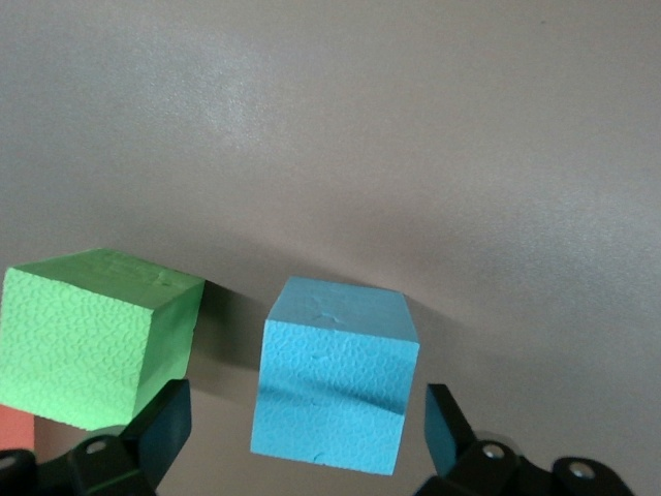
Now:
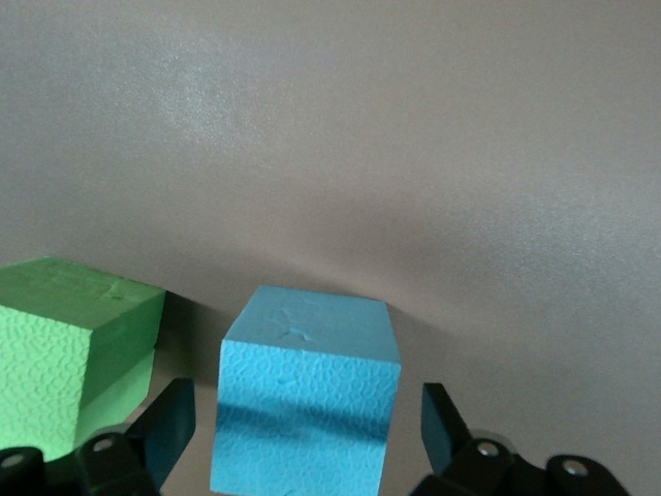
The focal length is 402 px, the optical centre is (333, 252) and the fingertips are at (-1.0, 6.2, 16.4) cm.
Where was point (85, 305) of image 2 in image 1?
[142, 289]
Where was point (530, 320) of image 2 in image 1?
[533, 312]
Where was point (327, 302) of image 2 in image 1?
[352, 291]
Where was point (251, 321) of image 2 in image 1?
[287, 305]
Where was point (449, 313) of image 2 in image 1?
[460, 304]
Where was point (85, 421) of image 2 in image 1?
[142, 389]
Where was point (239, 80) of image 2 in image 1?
[276, 93]
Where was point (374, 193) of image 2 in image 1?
[394, 195]
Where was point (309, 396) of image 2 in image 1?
[339, 370]
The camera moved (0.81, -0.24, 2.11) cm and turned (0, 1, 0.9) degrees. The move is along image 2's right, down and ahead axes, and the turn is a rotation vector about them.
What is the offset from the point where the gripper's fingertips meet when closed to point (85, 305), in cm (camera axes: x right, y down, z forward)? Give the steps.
In image 1: (142, 289)
Lens distortion: small
Without the rotation = (142, 289) rotated by (0, -1, -0.9) degrees = (134, 292)
Shift in x = 134 − 85 = 49 px
Pixels from centre = 134 − 333 = -199 px
Depth = (focal length × move right − pixels from centre × move ahead) ÷ shift = (402 × 0.81 − (-199) × 2.11) ÷ 49 = (325.62 − (-419.89)) ÷ 49 = 745.51 ÷ 49 = 15.2 cm
Right of the camera = (x − centre x) × depth ÷ focal length = (85 − 333) × 15.2 ÷ 402 = -9.4 cm
Down from the camera = (y − centre y) × depth ÷ focal length = (305 − 252) × 15.2 ÷ 402 = 2.0 cm
From the fingertips = (right, down, depth) − fingertips = (-9.4, 2.0, 15.2) − (-1.0, 6.2, 16.4) = (-8.4, -4.2, -1.2) cm
If I closed now, would that point be between the fingertips? no
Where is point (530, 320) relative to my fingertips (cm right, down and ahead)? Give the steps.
In image 1: (533, 312)
Lens distortion: small
Without the rotation = (533, 312) rotated by (0, -1, -0.9) degrees = (525, 308)
Shift in y = 308 − 320 = -12 px
Pixels from centre = 308 − 252 = 56 px
Depth = (focal length × move down − pixels from centre × move ahead) ÷ shift = (402 × (-0.24) − 56 × 2.11) ÷ (-12) = (-96.48 − 118.16) ÷ (-12) = -214.64 ÷ (-12) = 17.9 cm
Right of the camera = (x − centre x) × depth ÷ focal length = (530 − 333) × 17.9 ÷ 402 = 8.8 cm
Down from the camera = (y − centre y) × depth ÷ focal length = (320 − 252) × 17.9 ÷ 402 = 3.0 cm
From the fingertips = (right, down, depth) − fingertips = (8.8, 3.0, 17.9) − (-1.0, 6.2, 16.4) = (9.8, -3.2, 1.5) cm
If I closed now, would that point be between the fingertips? no
